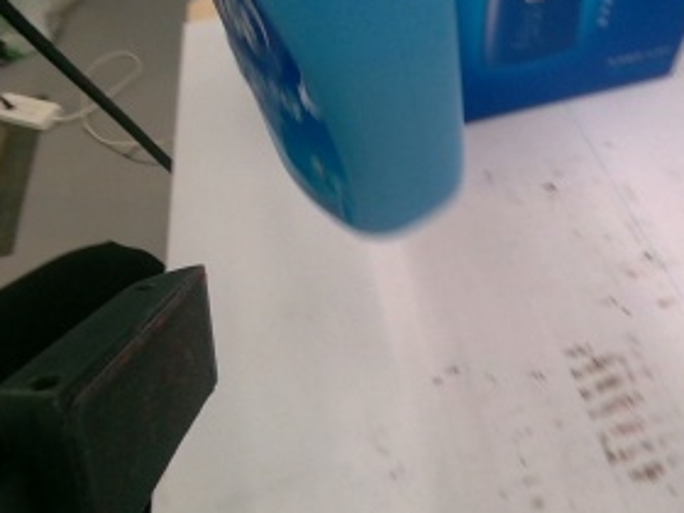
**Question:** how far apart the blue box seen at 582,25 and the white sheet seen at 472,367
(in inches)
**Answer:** Approximately 9 inches

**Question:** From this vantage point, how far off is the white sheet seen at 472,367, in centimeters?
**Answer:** Approximately 28 centimeters

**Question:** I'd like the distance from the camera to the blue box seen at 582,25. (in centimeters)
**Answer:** Approximately 33 centimeters

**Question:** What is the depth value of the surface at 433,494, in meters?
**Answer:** Approximately 0.25 meters

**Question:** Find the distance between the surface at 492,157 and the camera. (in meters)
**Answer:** Approximately 0.36 meters

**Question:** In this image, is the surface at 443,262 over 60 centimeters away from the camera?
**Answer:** No

